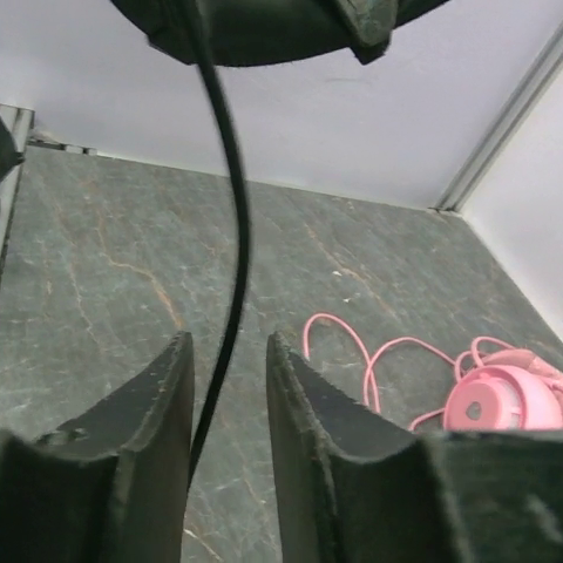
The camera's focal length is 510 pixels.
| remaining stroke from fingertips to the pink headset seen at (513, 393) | 11.7 centimetres. |
